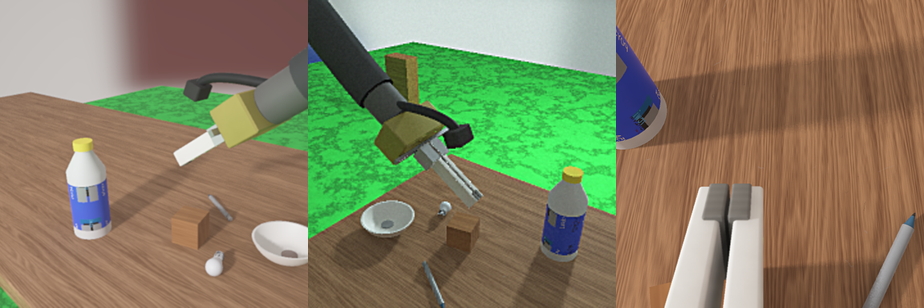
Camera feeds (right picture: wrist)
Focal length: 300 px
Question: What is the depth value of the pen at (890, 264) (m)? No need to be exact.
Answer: Approximately 0.19 m

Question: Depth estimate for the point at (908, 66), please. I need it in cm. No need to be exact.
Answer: Approximately 26 cm

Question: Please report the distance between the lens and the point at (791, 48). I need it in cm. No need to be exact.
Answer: Approximately 27 cm

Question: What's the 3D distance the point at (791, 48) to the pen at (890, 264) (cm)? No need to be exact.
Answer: Approximately 19 cm

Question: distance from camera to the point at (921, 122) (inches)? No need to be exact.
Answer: Approximately 9 in

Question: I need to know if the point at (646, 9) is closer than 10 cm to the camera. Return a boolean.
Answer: False

